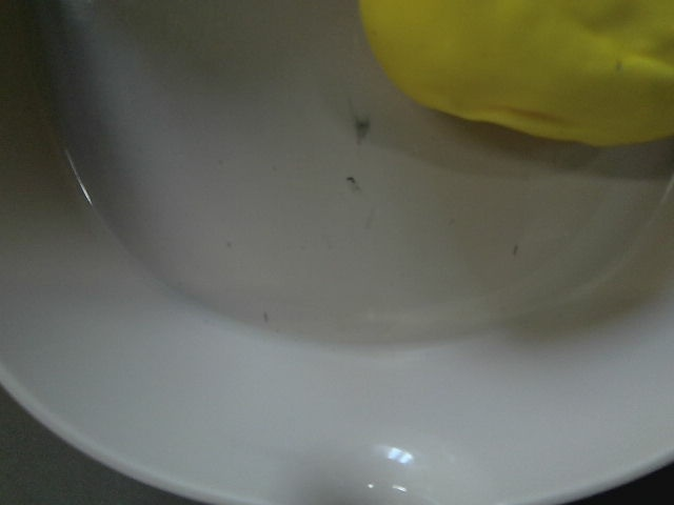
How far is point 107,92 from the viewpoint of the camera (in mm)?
141

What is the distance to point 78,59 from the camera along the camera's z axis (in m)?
0.140

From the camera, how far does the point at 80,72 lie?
141 millimetres

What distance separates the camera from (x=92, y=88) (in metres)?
0.141

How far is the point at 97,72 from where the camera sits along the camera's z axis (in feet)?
0.460

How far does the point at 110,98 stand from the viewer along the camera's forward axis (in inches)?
5.57
